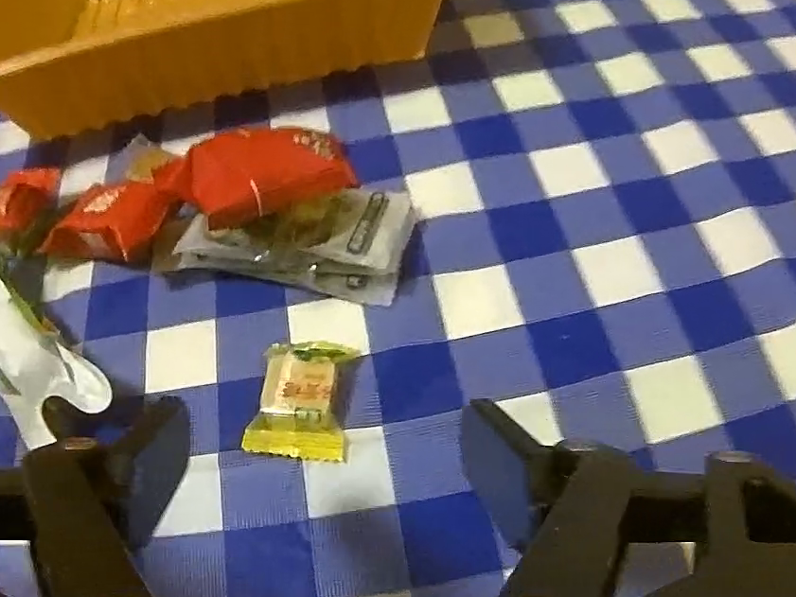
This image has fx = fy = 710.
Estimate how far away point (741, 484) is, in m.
0.075
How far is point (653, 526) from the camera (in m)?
0.077
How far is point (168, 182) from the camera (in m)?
0.270
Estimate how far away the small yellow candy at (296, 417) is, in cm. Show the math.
True span ≈ 3.9 cm
Edges: (293, 459), (302, 343)
Span in the image = sqrt((302 - 293)^2 + (459 - 343)^2) = 116 px
Depth = focal length * true span / span in the image = 710 * 3.9 / 116 = 23.9 cm
